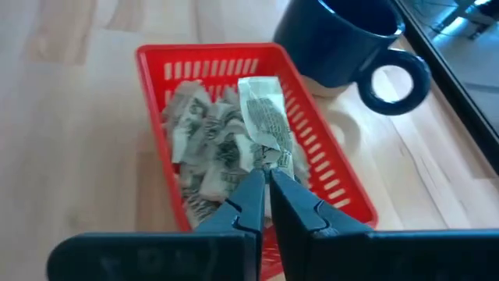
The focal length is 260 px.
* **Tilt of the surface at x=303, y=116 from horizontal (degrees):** 79
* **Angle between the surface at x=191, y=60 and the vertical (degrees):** 16
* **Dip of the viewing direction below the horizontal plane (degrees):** 55
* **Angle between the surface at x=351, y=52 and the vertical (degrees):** 1
